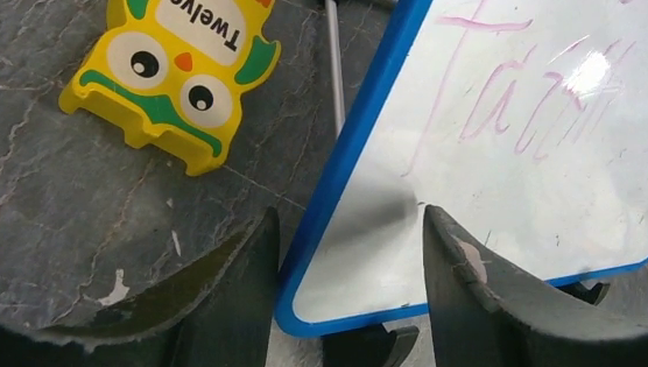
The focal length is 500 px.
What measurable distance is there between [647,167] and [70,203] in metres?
0.214

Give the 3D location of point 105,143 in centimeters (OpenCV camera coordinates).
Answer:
(-6.6, -1.2, 15.7)

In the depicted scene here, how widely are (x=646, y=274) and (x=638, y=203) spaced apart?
20.8cm

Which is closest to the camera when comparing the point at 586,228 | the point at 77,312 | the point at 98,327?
the point at 98,327

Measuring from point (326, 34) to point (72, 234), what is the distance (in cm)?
12.7

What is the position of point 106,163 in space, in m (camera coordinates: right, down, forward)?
(-0.065, -0.006, 0.156)

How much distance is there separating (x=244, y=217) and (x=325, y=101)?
62 mm

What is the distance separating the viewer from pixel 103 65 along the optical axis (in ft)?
0.463

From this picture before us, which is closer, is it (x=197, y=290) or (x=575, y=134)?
(x=197, y=290)

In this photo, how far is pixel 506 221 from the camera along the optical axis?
17.4 cm

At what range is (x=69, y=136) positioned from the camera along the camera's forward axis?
0.496 ft

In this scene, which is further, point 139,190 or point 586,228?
point 586,228

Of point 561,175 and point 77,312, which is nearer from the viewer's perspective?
point 77,312

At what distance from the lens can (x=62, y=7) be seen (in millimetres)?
154

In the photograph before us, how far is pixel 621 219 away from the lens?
0.703ft

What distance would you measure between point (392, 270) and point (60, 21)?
4.96 inches

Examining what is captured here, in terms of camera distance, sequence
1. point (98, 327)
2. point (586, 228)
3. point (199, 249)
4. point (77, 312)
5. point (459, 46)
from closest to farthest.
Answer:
point (98, 327)
point (459, 46)
point (77, 312)
point (199, 249)
point (586, 228)

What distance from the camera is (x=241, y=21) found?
170 millimetres

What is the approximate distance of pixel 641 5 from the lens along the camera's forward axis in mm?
142

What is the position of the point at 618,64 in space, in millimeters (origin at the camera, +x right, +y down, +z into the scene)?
(95, -38, 153)

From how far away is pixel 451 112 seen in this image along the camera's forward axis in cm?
13.3

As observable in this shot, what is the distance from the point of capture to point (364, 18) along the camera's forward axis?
0.759 feet
